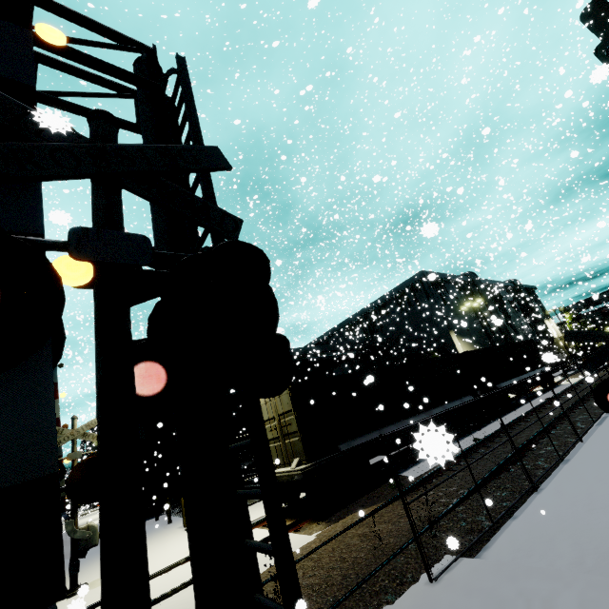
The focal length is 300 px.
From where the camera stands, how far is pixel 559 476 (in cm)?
734

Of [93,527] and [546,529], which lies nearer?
[546,529]

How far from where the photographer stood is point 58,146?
1889 millimetres

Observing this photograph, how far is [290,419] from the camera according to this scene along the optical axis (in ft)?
35.2

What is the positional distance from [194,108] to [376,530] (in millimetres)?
9127

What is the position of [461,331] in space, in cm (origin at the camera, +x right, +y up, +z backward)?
(1923, -331, -3719)

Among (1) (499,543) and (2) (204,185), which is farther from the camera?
(1) (499,543)

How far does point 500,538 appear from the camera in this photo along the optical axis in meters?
5.43

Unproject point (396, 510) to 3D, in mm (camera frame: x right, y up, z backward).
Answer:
(2336, -5241, -7746)

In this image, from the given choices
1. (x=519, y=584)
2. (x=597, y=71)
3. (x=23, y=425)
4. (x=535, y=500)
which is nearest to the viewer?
(x=23, y=425)

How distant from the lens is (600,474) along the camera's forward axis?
6.76m

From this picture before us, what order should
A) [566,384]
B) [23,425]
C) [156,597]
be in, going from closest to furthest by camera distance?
[23,425], [156,597], [566,384]

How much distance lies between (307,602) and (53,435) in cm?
560

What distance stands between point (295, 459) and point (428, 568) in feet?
20.5

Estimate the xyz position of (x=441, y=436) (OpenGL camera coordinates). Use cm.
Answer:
(57, -55, -128)

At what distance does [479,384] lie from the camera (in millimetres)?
18391

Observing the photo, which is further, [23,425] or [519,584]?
[519,584]

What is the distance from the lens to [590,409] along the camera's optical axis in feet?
42.2

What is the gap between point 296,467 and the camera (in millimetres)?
9930

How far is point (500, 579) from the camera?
4.12m

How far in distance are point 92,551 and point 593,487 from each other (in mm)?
20181

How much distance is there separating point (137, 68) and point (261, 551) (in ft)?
23.3

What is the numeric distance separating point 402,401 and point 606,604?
35.1 feet
